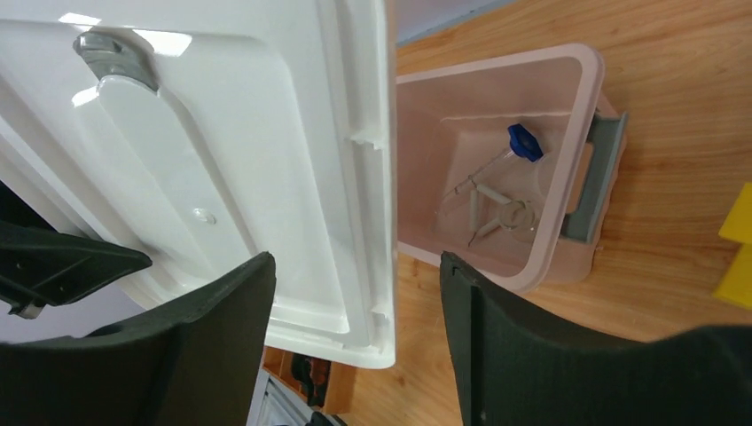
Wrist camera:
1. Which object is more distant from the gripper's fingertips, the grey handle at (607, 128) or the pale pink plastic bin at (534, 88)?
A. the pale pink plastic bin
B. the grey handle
A
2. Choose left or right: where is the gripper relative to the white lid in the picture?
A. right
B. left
A
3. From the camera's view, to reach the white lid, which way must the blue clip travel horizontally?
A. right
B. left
B
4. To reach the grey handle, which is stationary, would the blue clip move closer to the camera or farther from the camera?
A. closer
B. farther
A
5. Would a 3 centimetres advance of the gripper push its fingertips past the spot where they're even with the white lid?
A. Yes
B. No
B
